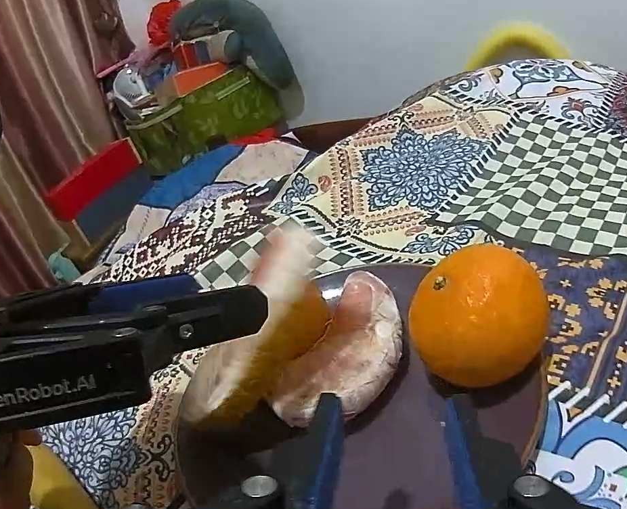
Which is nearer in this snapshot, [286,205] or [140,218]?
[286,205]

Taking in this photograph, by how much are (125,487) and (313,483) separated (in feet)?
0.63

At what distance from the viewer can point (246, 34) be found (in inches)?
57.44

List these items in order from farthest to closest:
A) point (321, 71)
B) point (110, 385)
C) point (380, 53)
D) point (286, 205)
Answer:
point (321, 71)
point (380, 53)
point (286, 205)
point (110, 385)

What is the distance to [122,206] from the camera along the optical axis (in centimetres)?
108.5

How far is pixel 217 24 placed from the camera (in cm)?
145.2

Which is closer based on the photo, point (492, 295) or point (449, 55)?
point (492, 295)

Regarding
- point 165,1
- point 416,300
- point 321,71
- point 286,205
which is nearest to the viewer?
point 416,300

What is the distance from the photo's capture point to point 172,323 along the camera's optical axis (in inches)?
4.97

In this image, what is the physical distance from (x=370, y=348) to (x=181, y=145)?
1.54 m

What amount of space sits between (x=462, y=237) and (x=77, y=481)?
1.027ft

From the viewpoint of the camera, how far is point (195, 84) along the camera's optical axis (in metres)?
1.45

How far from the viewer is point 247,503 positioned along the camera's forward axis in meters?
0.07

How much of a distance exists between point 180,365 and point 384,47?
4.547 ft

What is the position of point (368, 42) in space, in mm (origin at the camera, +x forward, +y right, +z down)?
(1365, 165, -764)

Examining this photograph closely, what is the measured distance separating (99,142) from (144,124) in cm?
26.2

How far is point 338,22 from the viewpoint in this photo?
1372mm

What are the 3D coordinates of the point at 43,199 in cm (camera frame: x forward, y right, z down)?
(154.5, -118.5, -27.3)

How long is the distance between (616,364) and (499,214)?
0.17m

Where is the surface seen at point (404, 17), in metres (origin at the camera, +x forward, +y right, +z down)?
(1.234, 0.266, -0.808)

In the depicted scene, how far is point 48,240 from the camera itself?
5.193 feet

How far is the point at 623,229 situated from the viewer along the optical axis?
238 mm

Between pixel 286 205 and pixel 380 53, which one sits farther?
pixel 380 53
